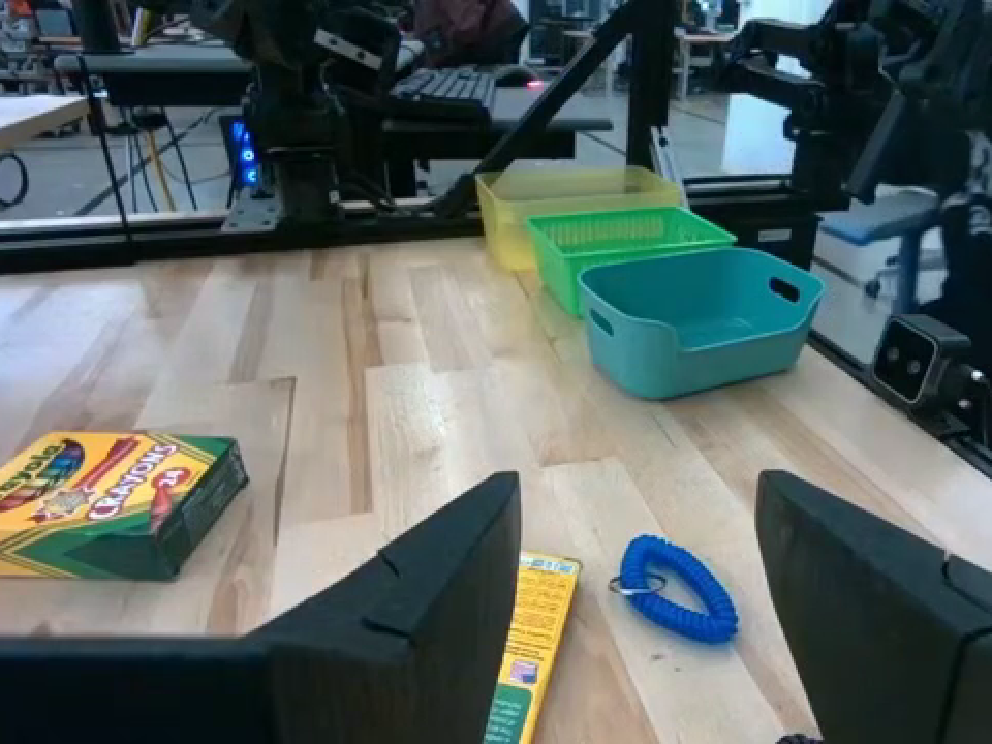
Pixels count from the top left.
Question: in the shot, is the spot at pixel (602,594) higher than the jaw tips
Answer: no

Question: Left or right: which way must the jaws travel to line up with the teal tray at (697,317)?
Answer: right

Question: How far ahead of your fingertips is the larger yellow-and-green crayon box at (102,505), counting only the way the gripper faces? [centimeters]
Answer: 15.4 centimeters

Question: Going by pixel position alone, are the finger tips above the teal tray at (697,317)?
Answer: no

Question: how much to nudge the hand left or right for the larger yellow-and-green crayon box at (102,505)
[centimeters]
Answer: left: 21.9 centimeters

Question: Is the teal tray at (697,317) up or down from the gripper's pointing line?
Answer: down

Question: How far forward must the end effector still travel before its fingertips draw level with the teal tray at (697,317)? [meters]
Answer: 0.393 meters

